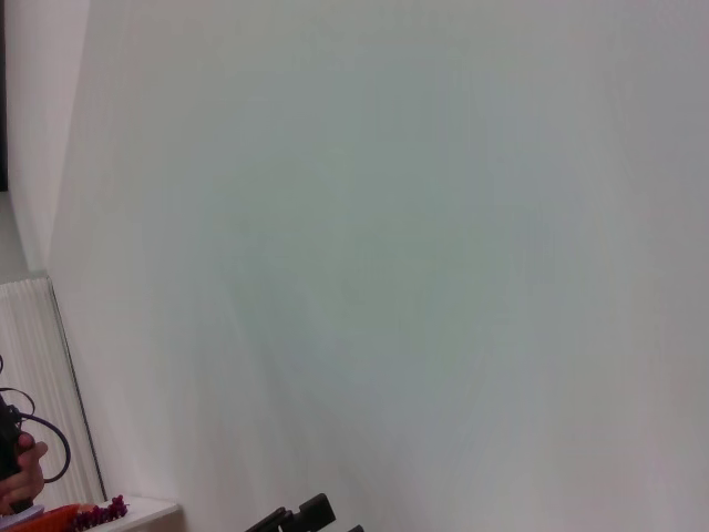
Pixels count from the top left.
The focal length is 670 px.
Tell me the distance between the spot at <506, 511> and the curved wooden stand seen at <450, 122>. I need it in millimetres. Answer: no curved wooden stand visible
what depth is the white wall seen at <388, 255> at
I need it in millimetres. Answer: 660 mm
